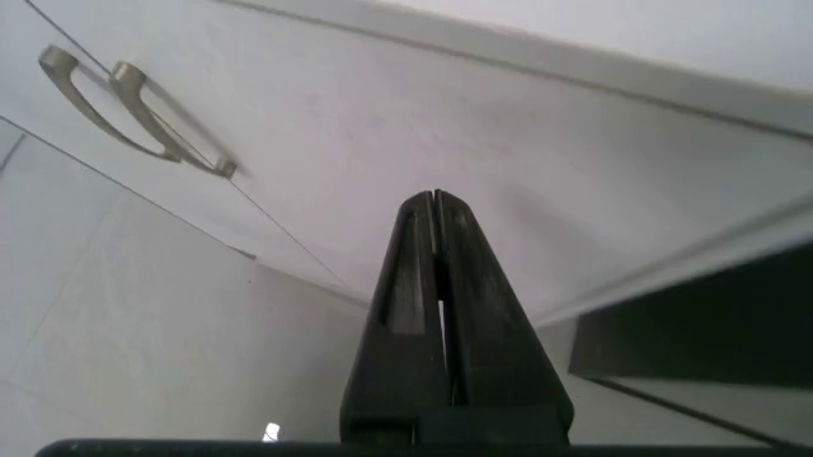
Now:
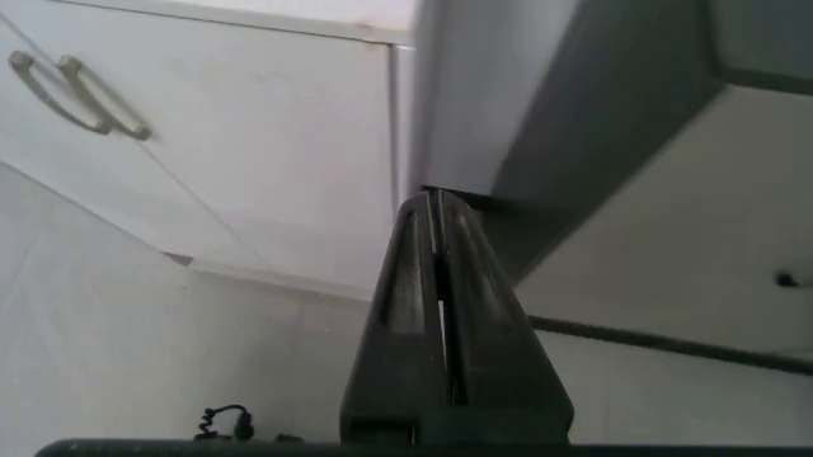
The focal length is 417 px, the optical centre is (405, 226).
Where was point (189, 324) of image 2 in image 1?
[250, 325]
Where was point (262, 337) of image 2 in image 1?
[324, 351]
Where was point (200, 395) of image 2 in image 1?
[254, 404]
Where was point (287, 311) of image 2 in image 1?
[354, 326]
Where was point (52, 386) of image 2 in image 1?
[112, 368]
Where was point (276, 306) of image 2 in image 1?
[343, 319]
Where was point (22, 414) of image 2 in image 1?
[83, 392]
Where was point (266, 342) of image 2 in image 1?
[328, 357]
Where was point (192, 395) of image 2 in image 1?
[246, 403]
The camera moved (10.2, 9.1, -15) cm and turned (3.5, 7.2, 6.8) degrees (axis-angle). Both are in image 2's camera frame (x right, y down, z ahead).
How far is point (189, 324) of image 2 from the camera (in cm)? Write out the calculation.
In image 1: (250, 325)
Lens distortion: small
Corrected for the turn = (250, 325) rotated by (-3.5, -7.2, -6.8) degrees = (199, 381)
Shift in y = 381 - 324 = 57 px
Pixels from centre = 381 - 226 = 155 px
Depth = (focal length * move down - pixels from centre * move ahead) / shift = (417 * 9.1 - 155 * (-15)) / 57 = (3794.7 - (-2325)) / 57 = 6119.7 / 57 = 107.4 cm
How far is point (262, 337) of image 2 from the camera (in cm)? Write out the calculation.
In image 1: (324, 351)
Lens distortion: small
Corrected for the turn = (324, 351) rotated by (-3.5, -7.2, -6.8) degrees = (284, 396)
Shift in y = 396 - 337 = 59 px
Pixels from centre = 396 - 226 = 170 px
Depth = (focal length * move down - pixels from centre * move ahead) / shift = (417 * 9.1 - 170 * (-15)) / 59 = (3794.7 - (-2550)) / 59 = 6344.7 / 59 = 107.5 cm
